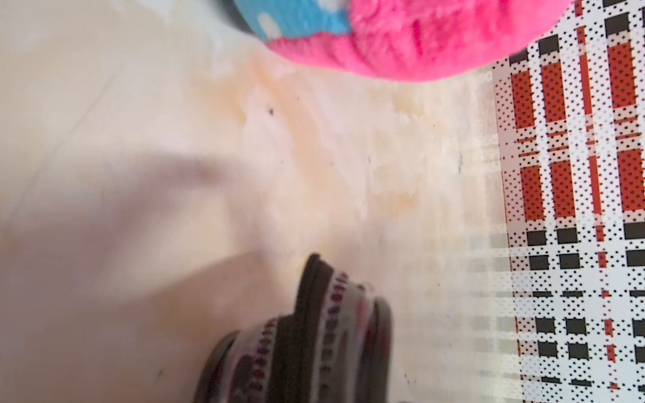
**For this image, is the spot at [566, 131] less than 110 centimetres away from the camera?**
yes

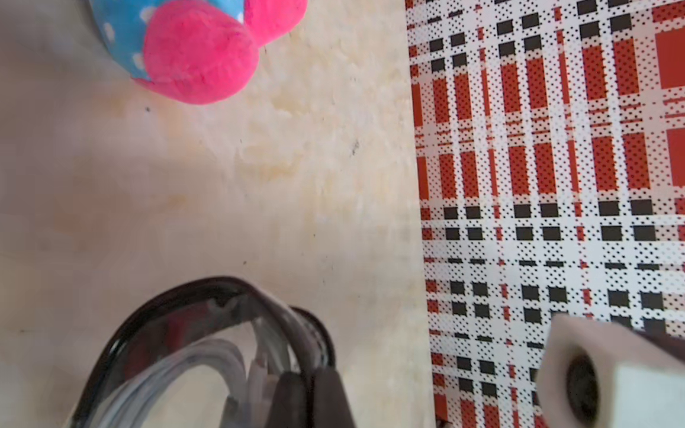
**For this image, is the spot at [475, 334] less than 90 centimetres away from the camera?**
yes

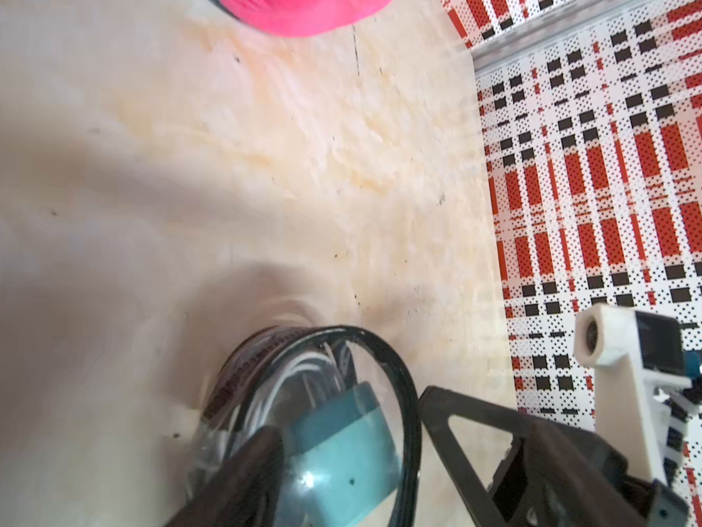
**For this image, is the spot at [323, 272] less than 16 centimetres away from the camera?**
no

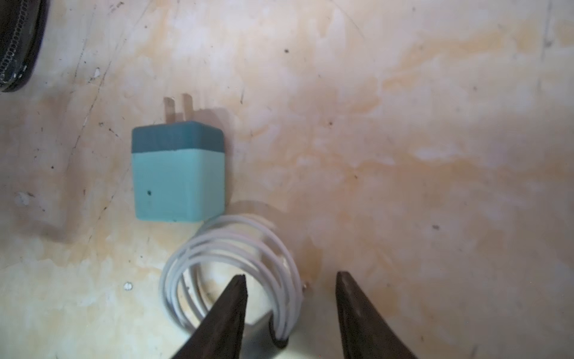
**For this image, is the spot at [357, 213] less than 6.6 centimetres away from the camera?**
no

